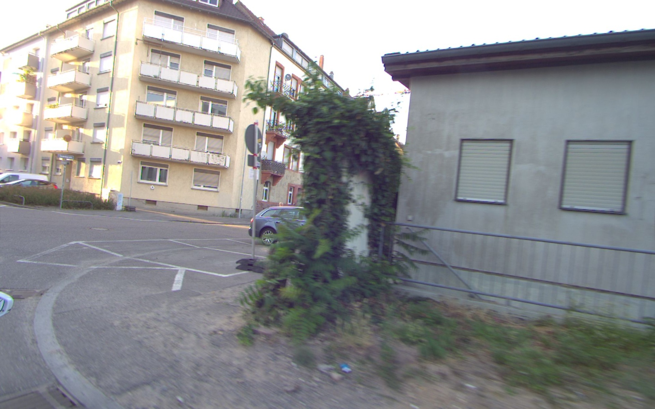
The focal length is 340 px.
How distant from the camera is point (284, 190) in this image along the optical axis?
3452 centimetres

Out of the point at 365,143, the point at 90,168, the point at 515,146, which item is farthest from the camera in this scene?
the point at 90,168

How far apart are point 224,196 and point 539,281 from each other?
83.8 feet

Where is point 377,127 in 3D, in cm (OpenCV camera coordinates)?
(57, -96, 392)

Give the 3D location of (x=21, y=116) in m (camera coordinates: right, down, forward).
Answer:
(-30.67, -9.35, 33.57)

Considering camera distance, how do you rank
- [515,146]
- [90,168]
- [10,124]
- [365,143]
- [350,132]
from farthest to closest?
[10,124], [90,168], [515,146], [365,143], [350,132]

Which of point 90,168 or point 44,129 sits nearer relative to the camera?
point 90,168

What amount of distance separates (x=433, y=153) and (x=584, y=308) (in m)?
3.07

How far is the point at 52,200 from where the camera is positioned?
20.0 meters

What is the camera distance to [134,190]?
84.7 ft

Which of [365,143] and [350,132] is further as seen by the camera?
[365,143]

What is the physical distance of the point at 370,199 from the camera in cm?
495

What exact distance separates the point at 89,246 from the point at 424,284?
7.94 meters

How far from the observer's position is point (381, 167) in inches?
173

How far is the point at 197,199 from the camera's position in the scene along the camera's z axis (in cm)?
2714

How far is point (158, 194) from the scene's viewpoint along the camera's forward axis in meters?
26.3

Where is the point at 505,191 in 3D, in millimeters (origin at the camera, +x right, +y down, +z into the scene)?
(2861, -352, 5464)

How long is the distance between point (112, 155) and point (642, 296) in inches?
1216

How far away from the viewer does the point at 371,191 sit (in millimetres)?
4905

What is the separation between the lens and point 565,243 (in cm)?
509

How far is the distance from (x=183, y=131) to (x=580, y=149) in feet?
88.7

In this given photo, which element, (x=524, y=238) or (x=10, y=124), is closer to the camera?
(x=524, y=238)

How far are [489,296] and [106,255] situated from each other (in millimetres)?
7962
